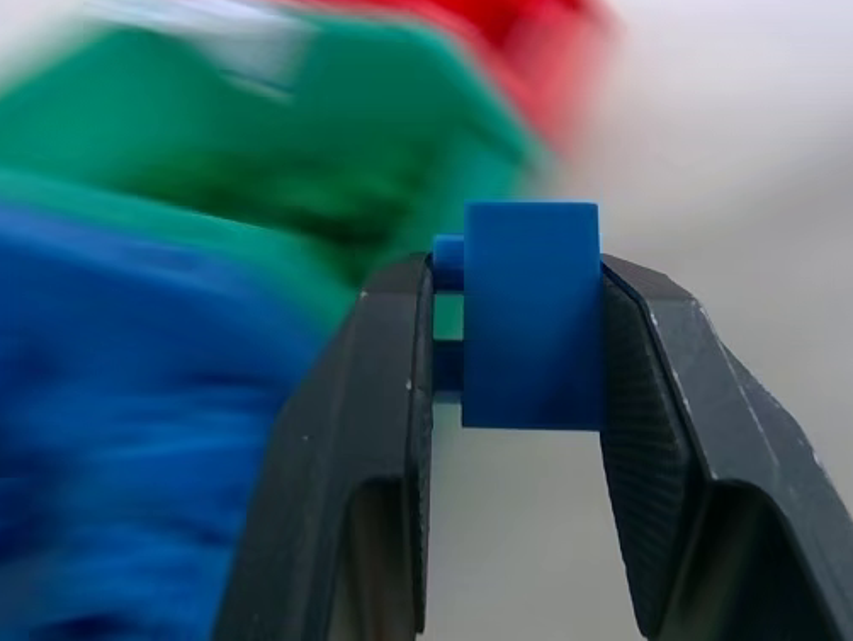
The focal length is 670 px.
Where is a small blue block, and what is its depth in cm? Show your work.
Position in the image: (534, 317)
Edge pixels: (533, 203), (533, 427)
Size in pixels = 427 − 203 = 224 px
Actual size ≈ 2.9 cm
Distance = focal length × actual size / size in pixels = 670 × 2.9 / 224 = 8.7 cm
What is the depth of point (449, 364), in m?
0.090
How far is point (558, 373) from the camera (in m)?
0.085
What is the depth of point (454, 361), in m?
0.090
